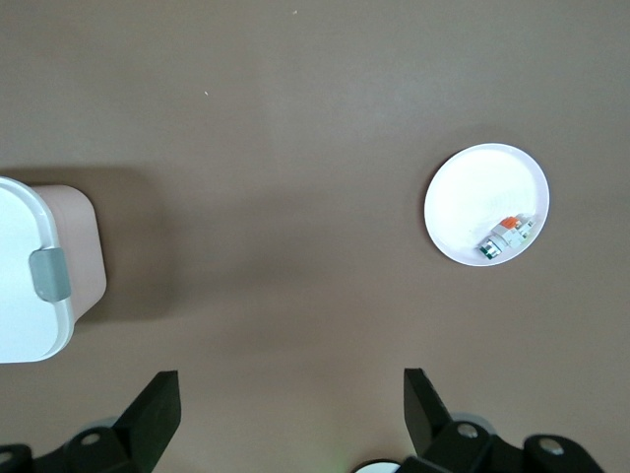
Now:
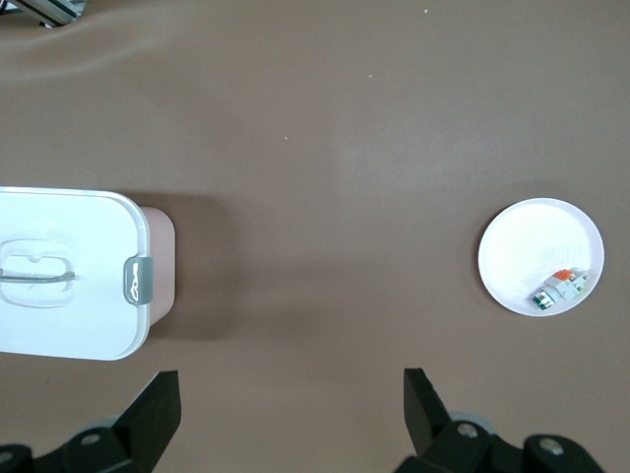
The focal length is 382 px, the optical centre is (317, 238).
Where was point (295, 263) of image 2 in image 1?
[233, 232]
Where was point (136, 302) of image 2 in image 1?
[51, 298]
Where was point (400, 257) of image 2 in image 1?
[344, 217]
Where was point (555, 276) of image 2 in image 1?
[502, 224]
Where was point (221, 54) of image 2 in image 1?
out of view
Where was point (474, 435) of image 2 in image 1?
on the gripper
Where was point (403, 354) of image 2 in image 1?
[356, 314]
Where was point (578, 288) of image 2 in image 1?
[523, 235]
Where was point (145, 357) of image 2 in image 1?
[84, 345]
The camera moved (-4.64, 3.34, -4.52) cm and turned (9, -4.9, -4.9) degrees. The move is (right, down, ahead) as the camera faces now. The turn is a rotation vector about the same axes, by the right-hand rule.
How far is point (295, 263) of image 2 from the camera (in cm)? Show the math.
Match in image 1: (233, 232)
Lens distortion: small
Without the rotation = (233, 232) rotated by (-9, 4.9, 4.9) degrees = (264, 286)
Parallax in x = 264 - 295 = -31 px
Pixels from centre = 264 - 317 = -53 px
Depth = (focal length × move right - pixels from centre × move ahead) / parallax = (382 × (-4.64) - (-53) × (-4.52)) / (-31) = (-1772.48 - 239.56) / (-31) = -2012.04 / (-31) = 64.9 cm
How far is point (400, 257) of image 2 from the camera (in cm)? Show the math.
Match in image 1: (344, 217)
Lens distortion: small
Without the rotation = (344, 217) rotated by (-9, 4.9, 4.9) degrees = (376, 281)
Parallax in x = 376 - 400 = -24 px
Pixels from centre = 376 - 317 = 59 px
Depth = (focal length × move right - pixels from centre × move ahead) / parallax = (382 × (-4.64) - 59 × (-4.52)) / (-24) = (-1772.48 - (-266.68)) / (-24) = -1505.8 / (-24) = 62.7 cm
